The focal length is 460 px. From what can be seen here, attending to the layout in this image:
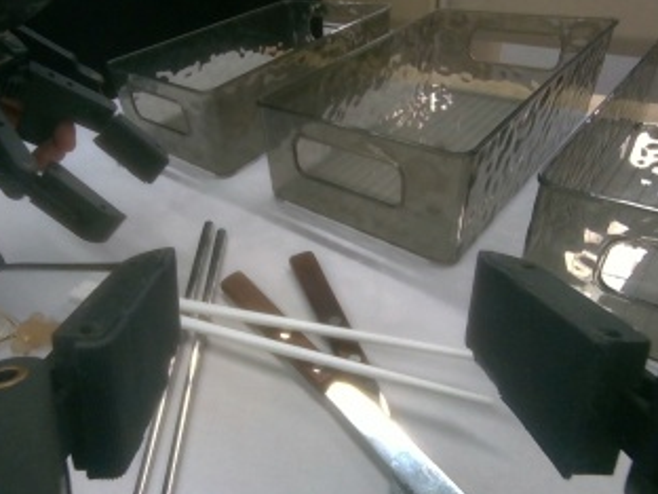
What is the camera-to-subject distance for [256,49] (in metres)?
0.547

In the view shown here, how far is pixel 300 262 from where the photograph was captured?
278mm

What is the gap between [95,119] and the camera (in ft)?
0.818

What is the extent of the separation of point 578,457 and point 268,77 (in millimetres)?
357

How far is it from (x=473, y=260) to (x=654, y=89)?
24.4 centimetres

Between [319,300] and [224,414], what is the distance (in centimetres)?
7.8

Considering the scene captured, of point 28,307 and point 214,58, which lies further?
point 214,58

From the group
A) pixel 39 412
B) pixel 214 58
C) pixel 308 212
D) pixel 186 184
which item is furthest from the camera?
pixel 214 58

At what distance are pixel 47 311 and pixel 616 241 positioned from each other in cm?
30.6

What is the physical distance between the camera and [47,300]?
0.276 metres

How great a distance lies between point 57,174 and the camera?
0.197 meters

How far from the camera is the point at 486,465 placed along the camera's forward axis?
191 millimetres

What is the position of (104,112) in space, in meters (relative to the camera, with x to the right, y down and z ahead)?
(-0.128, -0.077, 0.249)

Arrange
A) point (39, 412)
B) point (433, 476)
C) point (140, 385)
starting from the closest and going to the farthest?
point (39, 412) < point (140, 385) < point (433, 476)

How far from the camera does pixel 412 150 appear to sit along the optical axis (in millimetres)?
248

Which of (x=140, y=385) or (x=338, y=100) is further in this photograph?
(x=338, y=100)

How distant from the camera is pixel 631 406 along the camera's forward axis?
0.072 metres

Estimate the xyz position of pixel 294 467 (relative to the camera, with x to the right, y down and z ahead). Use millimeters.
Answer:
(-15, 93, 192)

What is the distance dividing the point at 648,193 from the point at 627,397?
31.8cm

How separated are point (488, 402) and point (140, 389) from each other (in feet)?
0.580

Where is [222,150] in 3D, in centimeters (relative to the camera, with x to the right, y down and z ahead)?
(-8.8, -7.9, 36.9)

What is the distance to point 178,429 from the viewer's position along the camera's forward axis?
20.6 centimetres

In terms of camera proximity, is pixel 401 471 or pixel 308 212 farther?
pixel 308 212
